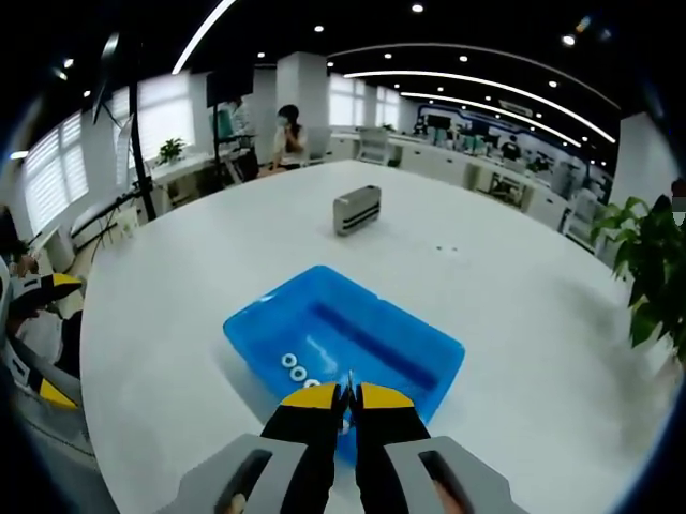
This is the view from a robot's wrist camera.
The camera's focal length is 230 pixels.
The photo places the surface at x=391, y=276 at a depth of 12 in.
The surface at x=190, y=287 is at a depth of 11 in.
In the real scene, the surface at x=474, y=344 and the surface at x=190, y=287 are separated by 15 in, point to point.
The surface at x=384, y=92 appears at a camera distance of 187 in.
